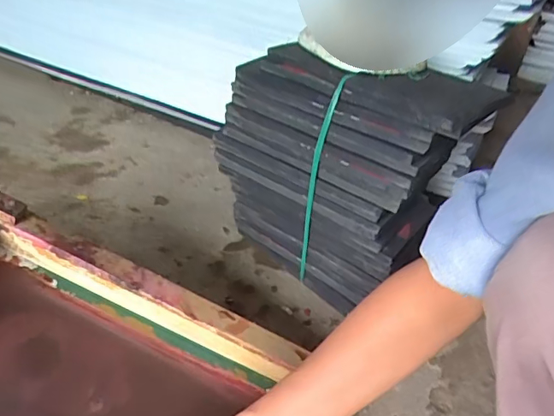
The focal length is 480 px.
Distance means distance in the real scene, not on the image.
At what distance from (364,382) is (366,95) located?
0.37 m

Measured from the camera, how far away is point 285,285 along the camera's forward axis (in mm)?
770

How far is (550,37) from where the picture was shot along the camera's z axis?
5.914 feet

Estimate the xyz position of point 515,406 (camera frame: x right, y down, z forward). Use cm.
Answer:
(14.4, 11.9, 29.2)

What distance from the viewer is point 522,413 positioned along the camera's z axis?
11.62 inches

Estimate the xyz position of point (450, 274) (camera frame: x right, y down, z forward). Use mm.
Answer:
(121, 46, 338)

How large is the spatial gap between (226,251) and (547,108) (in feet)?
2.02

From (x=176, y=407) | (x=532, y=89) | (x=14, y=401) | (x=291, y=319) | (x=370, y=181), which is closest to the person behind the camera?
(x=14, y=401)

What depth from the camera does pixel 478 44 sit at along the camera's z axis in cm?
78.2

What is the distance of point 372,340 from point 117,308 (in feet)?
1.06

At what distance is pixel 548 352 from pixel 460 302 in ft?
0.40

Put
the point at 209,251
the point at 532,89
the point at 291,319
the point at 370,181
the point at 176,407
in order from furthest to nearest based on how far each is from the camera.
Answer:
the point at 532,89 > the point at 209,251 > the point at 291,319 > the point at 370,181 > the point at 176,407

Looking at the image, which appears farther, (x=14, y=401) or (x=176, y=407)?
(x=176, y=407)

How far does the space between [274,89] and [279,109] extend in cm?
2.6

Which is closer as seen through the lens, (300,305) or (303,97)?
(303,97)

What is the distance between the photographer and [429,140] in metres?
0.56

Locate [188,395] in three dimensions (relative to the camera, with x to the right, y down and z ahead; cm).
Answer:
(-9.8, 20.6, 53.5)

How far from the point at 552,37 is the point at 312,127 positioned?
5.302 ft

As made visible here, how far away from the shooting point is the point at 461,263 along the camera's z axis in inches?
12.90

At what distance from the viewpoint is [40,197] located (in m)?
0.89

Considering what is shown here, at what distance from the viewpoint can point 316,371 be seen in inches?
14.55

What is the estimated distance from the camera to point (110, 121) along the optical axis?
1.18 meters
